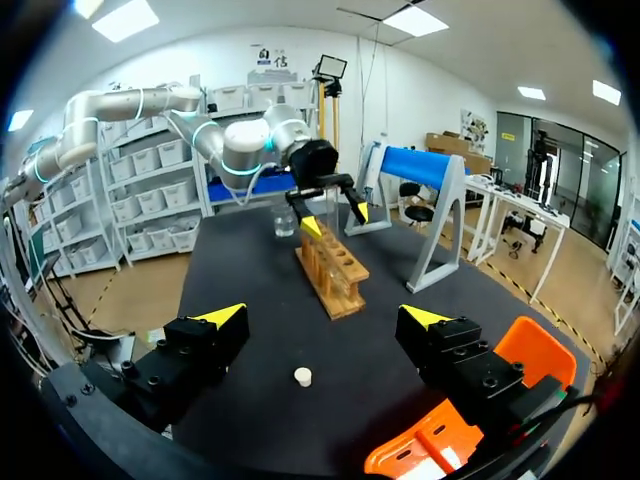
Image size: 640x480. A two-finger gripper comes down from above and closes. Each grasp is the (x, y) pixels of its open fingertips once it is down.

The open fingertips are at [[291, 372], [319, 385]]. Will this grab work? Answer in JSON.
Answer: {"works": true}

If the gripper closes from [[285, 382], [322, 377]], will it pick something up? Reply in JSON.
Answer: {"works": true}

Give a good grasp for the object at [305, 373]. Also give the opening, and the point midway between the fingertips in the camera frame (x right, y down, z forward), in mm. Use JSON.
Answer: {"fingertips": [[289, 383], [318, 377]], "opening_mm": 42, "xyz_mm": [-28, 201, 237]}

